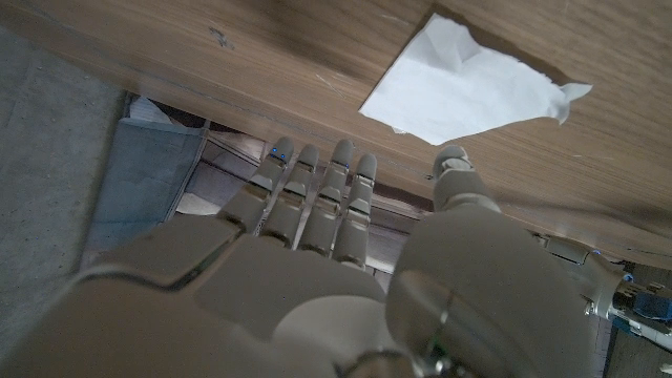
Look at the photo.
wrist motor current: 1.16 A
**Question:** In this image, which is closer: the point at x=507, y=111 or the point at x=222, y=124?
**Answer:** the point at x=507, y=111

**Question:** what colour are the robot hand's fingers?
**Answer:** the fingers are a greyish beige.

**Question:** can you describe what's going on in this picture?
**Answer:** a robot hand with its fingers stretched out is reaching towards the edge of a wooden surface. a torn, crumpled white piece of something like paper or tissue lies on top. a grey floor and a bluish-grey boxy thing can be seen off to the left.

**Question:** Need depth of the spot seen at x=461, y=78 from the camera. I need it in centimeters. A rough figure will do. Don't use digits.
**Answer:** fifteen centimetres

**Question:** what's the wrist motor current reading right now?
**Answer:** 1.16 A

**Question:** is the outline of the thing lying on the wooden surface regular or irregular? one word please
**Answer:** irregular

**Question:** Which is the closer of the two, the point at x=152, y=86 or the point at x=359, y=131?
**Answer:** the point at x=359, y=131

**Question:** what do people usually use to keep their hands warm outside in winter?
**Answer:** gloves or mittens

